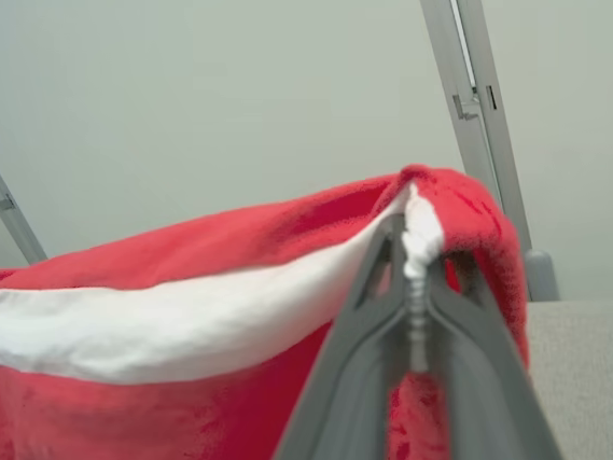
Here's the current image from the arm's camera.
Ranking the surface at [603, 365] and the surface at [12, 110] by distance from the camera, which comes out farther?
the surface at [12, 110]
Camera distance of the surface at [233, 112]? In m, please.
roughly 0.830 m
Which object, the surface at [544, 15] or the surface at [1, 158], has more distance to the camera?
the surface at [1, 158]
